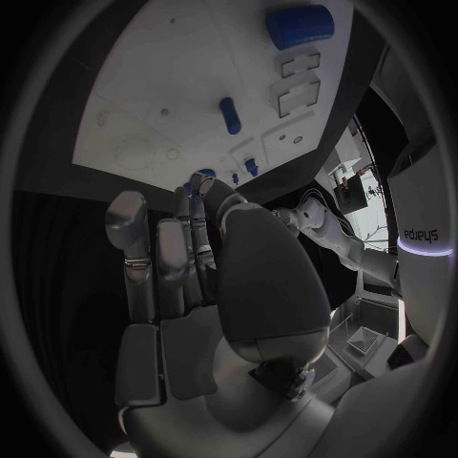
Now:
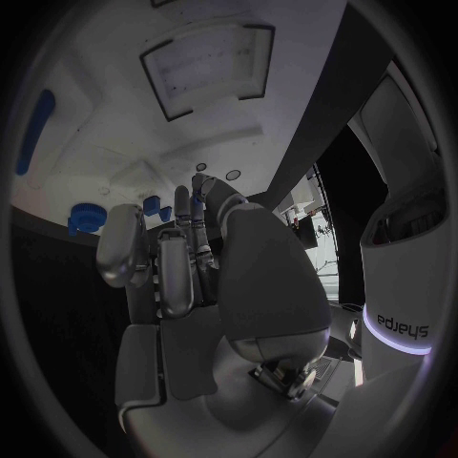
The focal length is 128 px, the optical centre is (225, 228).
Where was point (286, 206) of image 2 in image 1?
[333, 165]
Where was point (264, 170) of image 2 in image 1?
[315, 134]
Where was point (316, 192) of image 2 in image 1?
[362, 148]
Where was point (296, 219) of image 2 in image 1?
[344, 179]
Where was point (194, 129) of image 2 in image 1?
[282, 117]
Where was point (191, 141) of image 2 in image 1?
[280, 123]
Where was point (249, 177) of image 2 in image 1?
[306, 140]
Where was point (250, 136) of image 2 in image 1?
[308, 117]
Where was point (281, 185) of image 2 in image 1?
[327, 143]
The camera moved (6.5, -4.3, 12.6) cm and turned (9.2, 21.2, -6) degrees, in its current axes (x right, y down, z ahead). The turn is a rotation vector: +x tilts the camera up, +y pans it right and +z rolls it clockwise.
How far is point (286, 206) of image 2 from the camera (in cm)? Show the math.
In image 1: (333, 165)
Lens distortion: too large to triangulate
Depth by eye ≈ 151.9 cm
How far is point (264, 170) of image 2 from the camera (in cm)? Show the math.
In image 1: (315, 134)
Lens distortion: too large to triangulate
Depth by eye ≈ 19.5 cm
